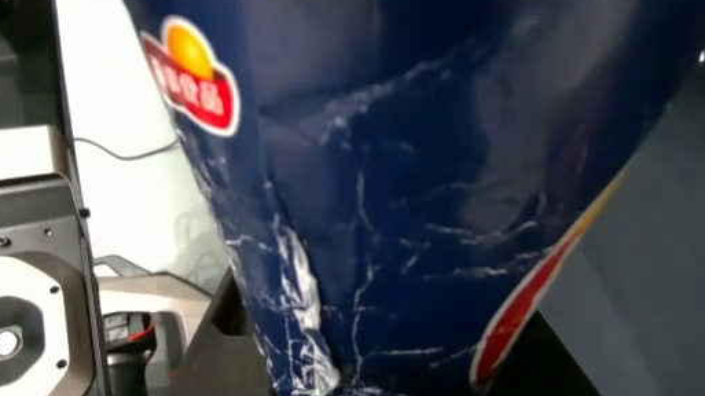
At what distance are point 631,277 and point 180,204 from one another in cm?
107.0

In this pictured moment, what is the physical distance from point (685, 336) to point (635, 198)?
85 millimetres

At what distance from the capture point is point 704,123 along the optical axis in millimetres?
341

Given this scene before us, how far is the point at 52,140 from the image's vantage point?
37.5cm

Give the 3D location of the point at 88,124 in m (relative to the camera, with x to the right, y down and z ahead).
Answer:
(-0.734, -0.205, 1.207)

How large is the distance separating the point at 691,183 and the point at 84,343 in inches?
17.52

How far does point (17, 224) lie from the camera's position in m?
0.361

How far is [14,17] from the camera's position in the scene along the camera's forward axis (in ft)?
1.358

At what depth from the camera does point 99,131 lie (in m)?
1.203

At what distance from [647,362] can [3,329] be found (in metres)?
0.434

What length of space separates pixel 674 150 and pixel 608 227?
0.090 m

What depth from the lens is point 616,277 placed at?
0.271 m

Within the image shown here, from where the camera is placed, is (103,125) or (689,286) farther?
(103,125)

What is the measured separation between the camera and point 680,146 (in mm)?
328

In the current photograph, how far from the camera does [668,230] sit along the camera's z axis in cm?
29.4

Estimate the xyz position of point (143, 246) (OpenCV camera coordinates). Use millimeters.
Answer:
(-532, 124, 1103)

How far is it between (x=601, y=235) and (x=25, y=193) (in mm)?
428

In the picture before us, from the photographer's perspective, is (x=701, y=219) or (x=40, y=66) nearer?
(x=701, y=219)

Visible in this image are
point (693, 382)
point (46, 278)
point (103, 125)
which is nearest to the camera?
point (693, 382)

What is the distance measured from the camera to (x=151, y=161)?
118.8cm

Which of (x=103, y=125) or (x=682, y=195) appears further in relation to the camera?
(x=103, y=125)

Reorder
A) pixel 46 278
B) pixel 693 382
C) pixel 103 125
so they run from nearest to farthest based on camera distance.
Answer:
pixel 693 382 < pixel 46 278 < pixel 103 125

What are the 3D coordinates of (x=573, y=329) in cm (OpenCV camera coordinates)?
(11.9, 7.2, 25.0)
